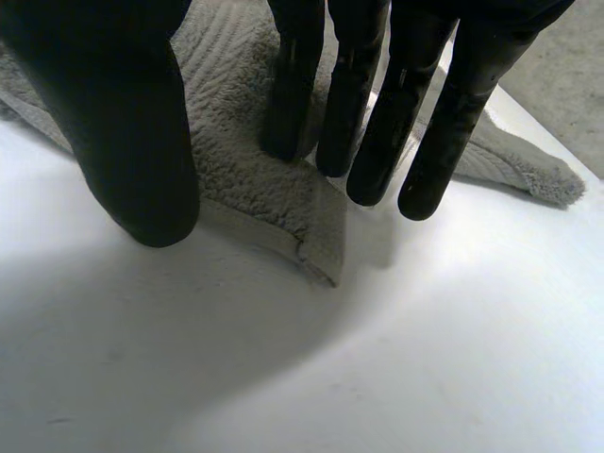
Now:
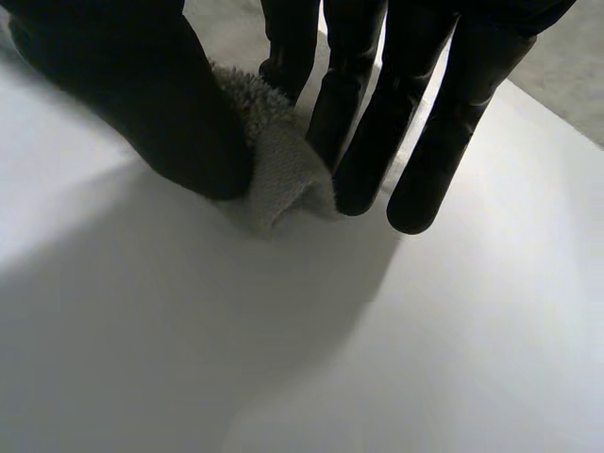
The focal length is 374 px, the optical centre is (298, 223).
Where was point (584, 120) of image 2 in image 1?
out of view
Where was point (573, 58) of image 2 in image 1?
out of view
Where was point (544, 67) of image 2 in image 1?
out of view
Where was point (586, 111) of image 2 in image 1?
out of view
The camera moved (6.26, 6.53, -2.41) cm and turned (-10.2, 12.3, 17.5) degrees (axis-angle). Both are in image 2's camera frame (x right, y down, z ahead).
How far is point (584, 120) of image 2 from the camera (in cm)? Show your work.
In image 1: out of view, so can't triangulate
Depth ≈ 52.7 cm
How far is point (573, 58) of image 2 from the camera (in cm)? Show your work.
In image 1: out of view, so can't triangulate
Depth ≈ 49.9 cm
